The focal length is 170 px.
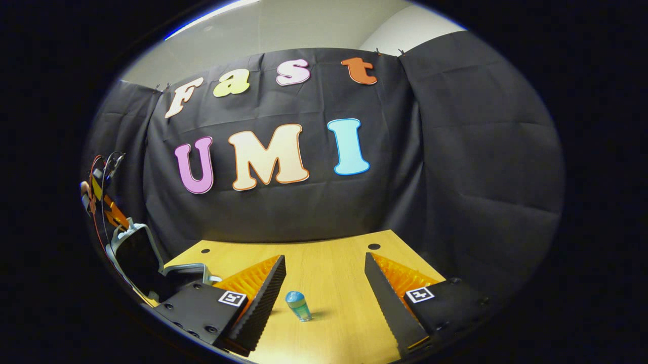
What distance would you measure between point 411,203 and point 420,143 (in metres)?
0.42

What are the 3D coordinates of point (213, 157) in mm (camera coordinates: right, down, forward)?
(-571, -173, 685)

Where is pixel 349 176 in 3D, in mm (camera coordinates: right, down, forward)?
(123, -56, 771)

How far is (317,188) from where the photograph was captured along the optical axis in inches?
29.66

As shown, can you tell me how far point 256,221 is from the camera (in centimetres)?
74.0

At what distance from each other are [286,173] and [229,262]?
1.805 ft

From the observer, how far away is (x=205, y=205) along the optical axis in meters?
0.70

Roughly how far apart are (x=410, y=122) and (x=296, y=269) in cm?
106.7

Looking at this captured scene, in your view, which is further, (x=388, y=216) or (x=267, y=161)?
(x=388, y=216)

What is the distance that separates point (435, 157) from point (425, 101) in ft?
1.34

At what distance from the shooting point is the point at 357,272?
1.592 ft

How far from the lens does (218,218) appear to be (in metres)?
0.72

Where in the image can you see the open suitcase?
[136, 253]

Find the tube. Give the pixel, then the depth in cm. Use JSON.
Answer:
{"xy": [298, 306], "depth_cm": 25.5}

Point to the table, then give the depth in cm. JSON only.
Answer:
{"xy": [334, 263], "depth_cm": 56.3}

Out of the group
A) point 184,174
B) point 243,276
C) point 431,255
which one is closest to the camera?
point 243,276

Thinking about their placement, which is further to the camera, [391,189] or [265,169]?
[391,189]

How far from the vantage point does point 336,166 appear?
2.509 ft

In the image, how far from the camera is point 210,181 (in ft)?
2.22

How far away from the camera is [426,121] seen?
2.538 ft
